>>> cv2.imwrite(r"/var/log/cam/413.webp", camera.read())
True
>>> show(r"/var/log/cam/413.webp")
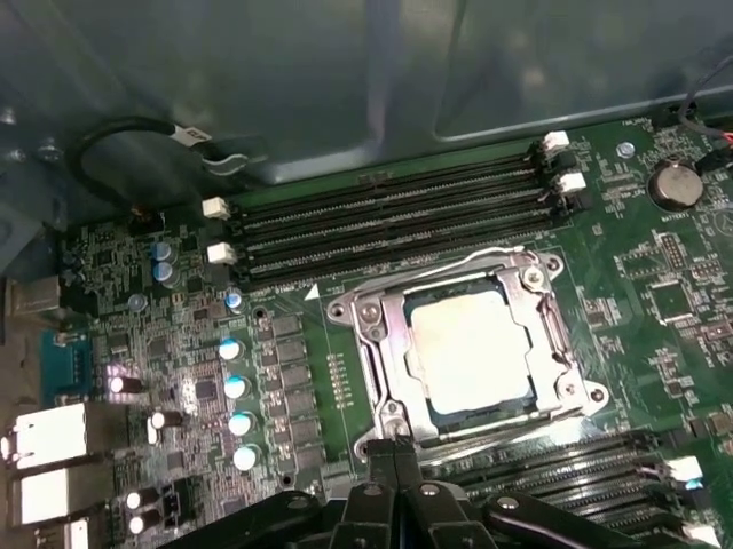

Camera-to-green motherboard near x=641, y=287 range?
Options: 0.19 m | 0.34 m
0.19 m
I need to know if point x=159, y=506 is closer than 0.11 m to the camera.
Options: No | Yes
No
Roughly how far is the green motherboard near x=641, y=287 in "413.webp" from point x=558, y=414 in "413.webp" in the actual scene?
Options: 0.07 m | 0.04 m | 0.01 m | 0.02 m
0.07 m
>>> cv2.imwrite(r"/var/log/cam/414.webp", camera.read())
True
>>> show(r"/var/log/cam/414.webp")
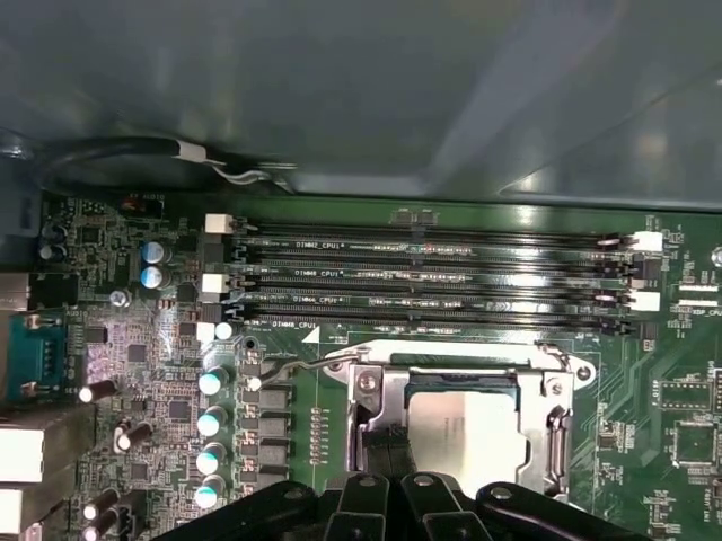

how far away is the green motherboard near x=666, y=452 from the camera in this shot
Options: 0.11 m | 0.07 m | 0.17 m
0.17 m
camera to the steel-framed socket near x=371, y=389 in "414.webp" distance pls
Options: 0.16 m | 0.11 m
0.16 m
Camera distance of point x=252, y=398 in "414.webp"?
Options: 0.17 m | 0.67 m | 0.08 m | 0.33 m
0.17 m
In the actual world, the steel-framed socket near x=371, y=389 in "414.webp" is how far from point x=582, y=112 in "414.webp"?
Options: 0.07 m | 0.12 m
0.12 m
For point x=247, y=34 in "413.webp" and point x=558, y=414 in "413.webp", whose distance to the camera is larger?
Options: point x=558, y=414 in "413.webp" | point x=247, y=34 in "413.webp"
point x=558, y=414 in "413.webp"
